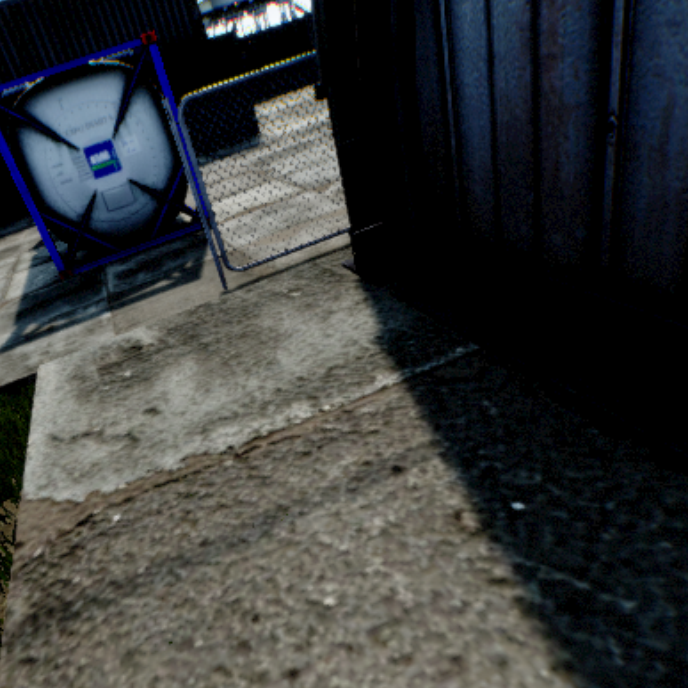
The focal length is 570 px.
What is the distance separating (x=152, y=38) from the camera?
9.38 m

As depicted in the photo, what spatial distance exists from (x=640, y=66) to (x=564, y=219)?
0.80 metres

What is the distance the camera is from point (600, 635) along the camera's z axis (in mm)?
1956

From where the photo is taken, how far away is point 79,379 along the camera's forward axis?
468 centimetres

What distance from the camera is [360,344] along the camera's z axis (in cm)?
419

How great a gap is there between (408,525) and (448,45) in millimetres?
2860

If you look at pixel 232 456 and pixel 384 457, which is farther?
pixel 232 456

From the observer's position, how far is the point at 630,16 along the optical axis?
2.70 meters

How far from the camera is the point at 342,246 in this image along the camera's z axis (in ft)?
25.7

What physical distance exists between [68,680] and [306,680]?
102cm

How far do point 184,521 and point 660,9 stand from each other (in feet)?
9.70

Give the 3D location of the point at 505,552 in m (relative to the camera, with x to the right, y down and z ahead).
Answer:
(0.64, 0.85, 2.33)

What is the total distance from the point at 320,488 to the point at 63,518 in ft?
5.05

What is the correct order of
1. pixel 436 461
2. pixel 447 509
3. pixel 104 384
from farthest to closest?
pixel 104 384 → pixel 436 461 → pixel 447 509

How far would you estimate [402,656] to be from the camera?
197 centimetres

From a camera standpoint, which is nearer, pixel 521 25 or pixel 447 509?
pixel 447 509

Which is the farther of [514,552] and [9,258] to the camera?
[9,258]

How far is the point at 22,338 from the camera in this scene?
24.7 feet

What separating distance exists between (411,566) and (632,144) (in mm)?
2071

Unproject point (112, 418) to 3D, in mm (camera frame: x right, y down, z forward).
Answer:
(-1699, 548, 3941)

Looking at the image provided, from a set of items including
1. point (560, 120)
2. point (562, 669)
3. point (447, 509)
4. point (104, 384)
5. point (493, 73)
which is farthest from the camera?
point (104, 384)

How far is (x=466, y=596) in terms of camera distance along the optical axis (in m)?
2.16

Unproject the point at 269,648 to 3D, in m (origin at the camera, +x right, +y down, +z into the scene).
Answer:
(-0.29, 1.19, 2.07)
